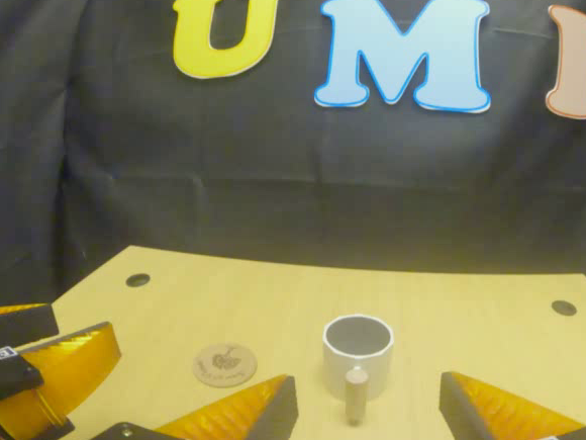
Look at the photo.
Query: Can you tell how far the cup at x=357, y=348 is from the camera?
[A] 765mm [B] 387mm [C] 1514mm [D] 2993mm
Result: B
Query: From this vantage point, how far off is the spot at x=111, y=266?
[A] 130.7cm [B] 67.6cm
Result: B
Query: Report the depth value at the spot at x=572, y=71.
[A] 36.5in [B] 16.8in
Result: B
